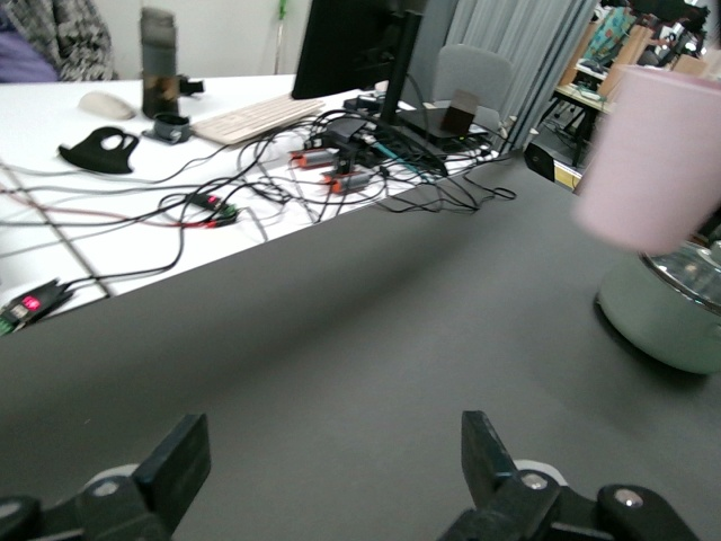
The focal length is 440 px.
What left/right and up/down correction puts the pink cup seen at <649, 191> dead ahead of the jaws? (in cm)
16 cm to the right and 10 cm up should do it.
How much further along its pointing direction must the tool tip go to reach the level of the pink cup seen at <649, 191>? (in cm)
The pink cup seen at <649, 191> is 8 cm ahead.
